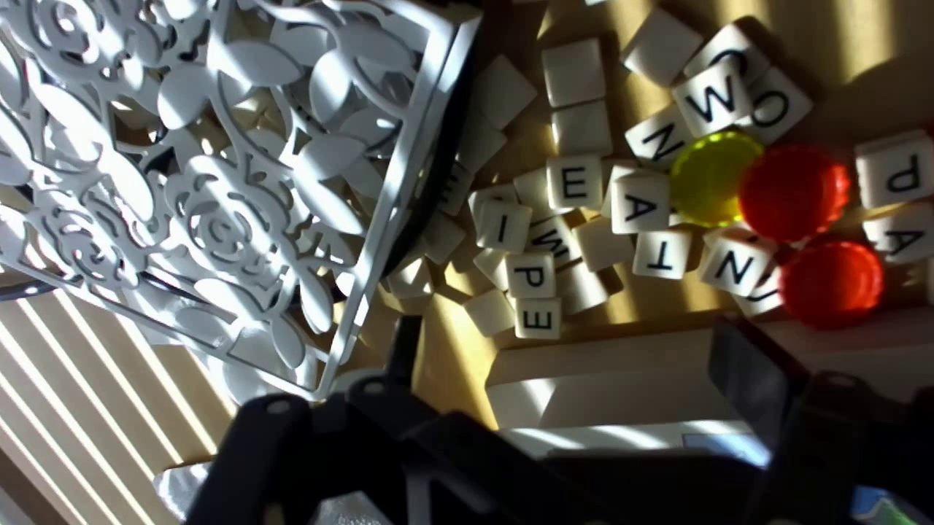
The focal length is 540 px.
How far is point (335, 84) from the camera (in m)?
0.15
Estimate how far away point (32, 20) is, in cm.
15.8
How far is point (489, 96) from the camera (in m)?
0.19
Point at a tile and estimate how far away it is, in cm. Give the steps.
Position in the image: (575, 84)
Edge pixels: (568, 44), (580, 102)
Apparent span = √((580 - 568)² + (102 - 44)²) = 59 px
Real span ≈ 1.9 cm
Depth = focal length · real span / apparent span = 540 · 1.9 / 59 = 17.4 cm
